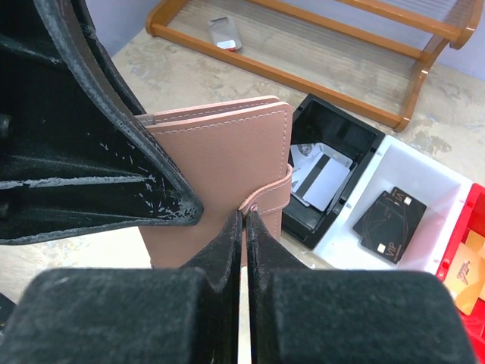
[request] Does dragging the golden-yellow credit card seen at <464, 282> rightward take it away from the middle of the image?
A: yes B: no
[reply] A
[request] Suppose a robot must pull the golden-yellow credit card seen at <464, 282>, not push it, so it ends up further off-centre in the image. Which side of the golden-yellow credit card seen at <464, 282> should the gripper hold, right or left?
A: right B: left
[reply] A
